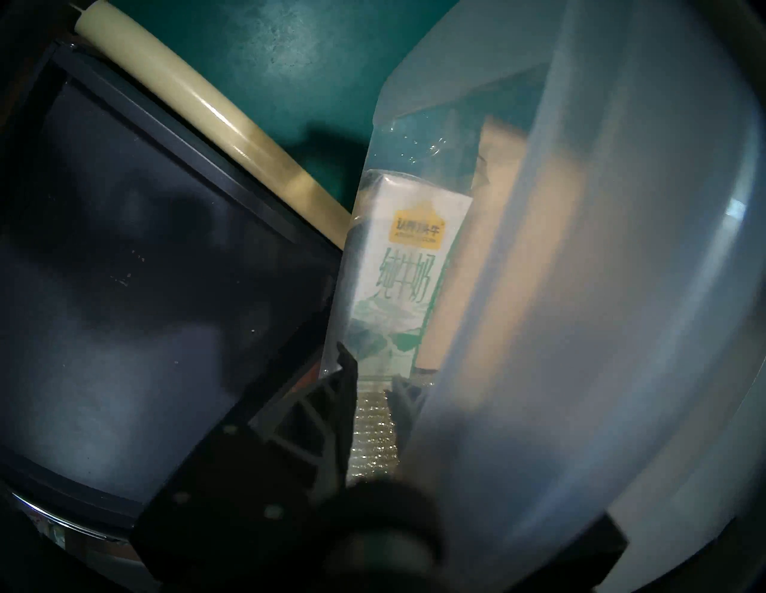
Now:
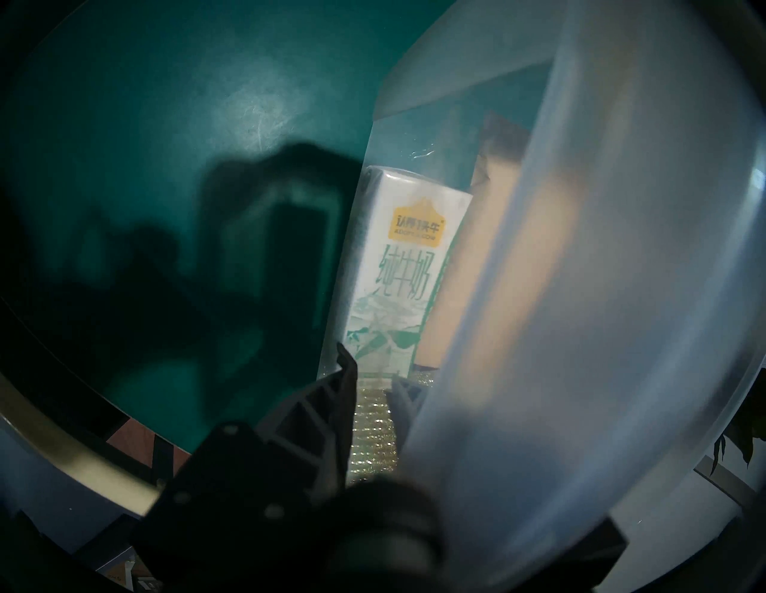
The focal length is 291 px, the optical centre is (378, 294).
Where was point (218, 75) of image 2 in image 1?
out of view
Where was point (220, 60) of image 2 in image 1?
out of view
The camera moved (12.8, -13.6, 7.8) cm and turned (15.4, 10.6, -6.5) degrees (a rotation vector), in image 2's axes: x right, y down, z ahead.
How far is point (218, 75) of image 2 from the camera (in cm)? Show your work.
In image 1: out of view, so can't triangulate
Estimated depth ≈ 20.8 cm
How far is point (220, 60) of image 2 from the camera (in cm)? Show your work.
In image 1: out of view, so can't triangulate
Estimated depth ≈ 20.4 cm
